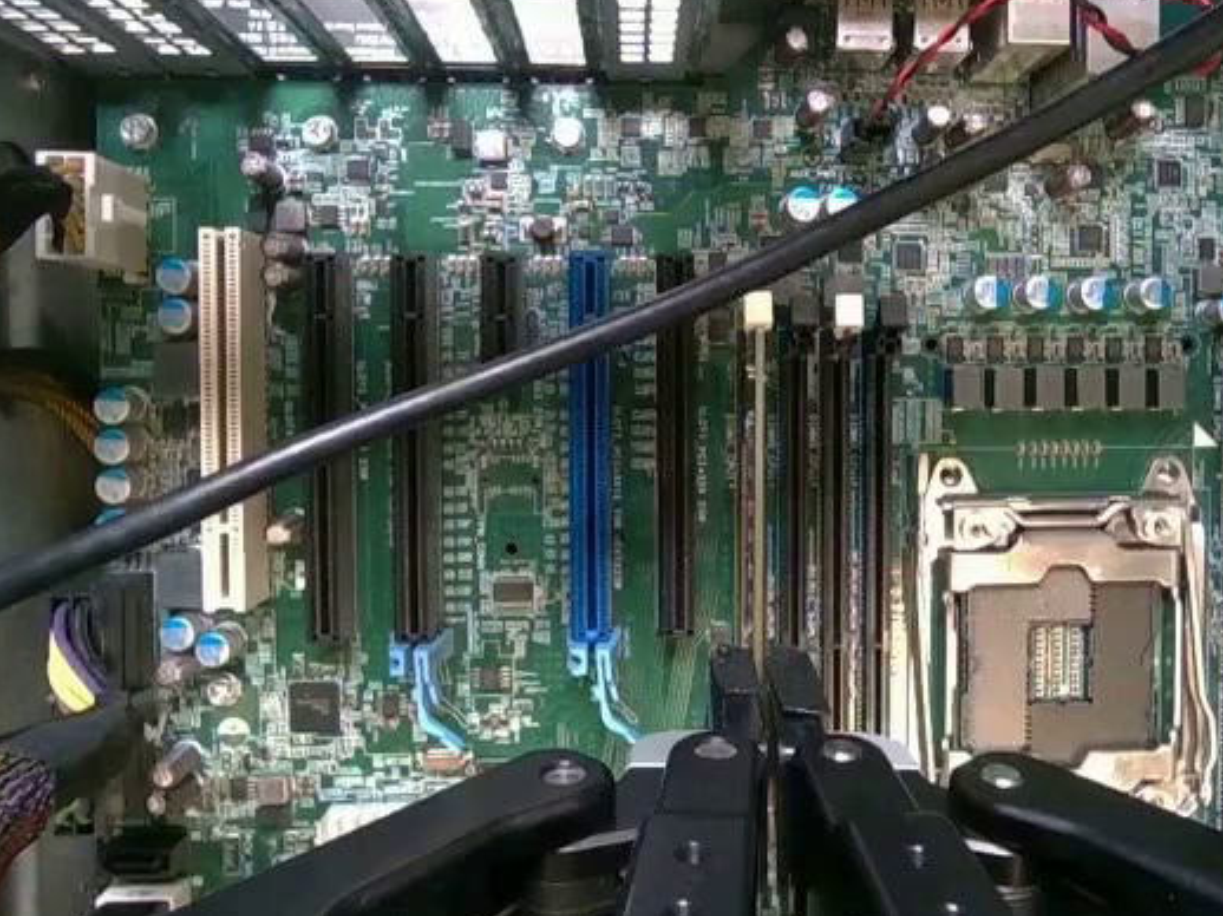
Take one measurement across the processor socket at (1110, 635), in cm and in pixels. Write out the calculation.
Actual size ≈ 6.5 cm
Endpoints: (945, 635), (1205, 635)
Size in pixels = 1205 − 945 = 260 px
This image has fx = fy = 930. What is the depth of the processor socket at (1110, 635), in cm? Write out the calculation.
Depth = focal length × actual size ÷ size in pixels = 930 × 6.5 ÷ 260 = 23.2 cm
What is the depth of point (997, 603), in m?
0.229
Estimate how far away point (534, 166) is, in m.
0.223
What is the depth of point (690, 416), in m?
0.221
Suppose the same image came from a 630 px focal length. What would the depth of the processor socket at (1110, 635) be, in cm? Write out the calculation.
Depth = focal length × actual size ÷ size in pixels = 630 × 6.5 ÷ 260 = 15.8 cm
